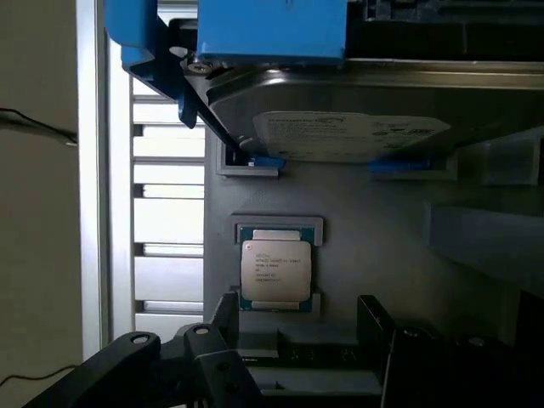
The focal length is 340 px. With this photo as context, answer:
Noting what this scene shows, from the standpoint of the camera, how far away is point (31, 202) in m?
1.040

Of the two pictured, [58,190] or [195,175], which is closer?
[195,175]

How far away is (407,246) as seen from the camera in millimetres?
210

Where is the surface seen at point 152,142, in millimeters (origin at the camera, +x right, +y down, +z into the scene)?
(-77, -42, 216)

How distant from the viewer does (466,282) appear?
0.686 ft

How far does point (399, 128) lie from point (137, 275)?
0.188 m

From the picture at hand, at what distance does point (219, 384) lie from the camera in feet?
0.240

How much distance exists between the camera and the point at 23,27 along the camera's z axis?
102.2 centimetres

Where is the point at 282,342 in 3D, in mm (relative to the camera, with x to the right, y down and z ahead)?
(7, 87, 215)

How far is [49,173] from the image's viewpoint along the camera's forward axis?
1028 mm

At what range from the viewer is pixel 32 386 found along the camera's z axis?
3.559 ft

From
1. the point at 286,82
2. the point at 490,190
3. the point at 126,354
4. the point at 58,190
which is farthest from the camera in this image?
the point at 58,190

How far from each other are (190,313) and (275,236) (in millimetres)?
81

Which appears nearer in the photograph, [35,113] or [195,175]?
[195,175]

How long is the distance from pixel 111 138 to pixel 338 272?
170 mm

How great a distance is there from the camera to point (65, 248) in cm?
104.3

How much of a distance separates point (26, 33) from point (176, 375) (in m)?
1.318
